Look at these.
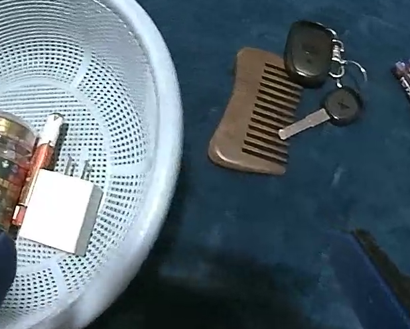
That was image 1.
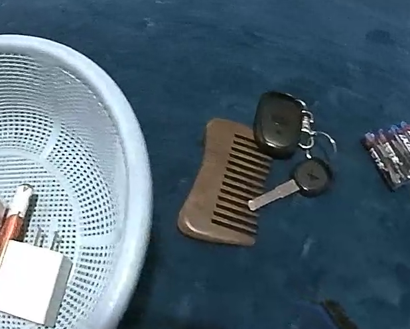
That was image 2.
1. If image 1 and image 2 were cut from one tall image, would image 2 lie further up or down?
up
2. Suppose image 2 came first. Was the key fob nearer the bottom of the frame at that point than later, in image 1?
yes
